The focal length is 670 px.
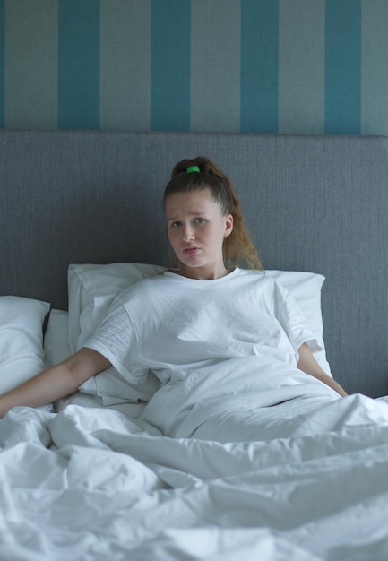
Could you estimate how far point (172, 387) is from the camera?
5.76ft

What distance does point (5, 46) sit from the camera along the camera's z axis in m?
2.41

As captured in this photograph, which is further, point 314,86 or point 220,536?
point 314,86

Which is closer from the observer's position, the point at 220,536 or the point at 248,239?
the point at 220,536

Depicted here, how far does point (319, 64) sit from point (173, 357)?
1.31 meters

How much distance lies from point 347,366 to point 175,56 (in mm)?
1276

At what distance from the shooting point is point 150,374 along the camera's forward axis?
195cm

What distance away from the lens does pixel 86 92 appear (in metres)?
2.43

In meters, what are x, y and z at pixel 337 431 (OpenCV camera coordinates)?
(0.28, 0.29, 1.29)

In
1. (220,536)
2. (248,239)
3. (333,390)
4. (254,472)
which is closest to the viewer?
(220,536)

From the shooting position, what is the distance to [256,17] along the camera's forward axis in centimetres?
248

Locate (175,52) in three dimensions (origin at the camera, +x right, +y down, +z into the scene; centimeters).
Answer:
(-7, -83, 245)

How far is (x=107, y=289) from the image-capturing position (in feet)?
6.90

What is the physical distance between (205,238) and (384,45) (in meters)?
1.15

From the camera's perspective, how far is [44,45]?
2416 mm

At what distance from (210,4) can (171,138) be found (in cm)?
57

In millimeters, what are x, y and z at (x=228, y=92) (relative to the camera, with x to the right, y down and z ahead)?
(125, -691, 2467)

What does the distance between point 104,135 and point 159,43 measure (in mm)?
450

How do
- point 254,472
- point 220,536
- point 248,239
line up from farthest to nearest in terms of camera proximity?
point 248,239, point 254,472, point 220,536

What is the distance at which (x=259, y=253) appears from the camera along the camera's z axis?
91.7 inches

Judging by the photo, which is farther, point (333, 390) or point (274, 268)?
point (274, 268)

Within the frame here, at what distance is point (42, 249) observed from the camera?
224cm

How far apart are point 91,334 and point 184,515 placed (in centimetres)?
107
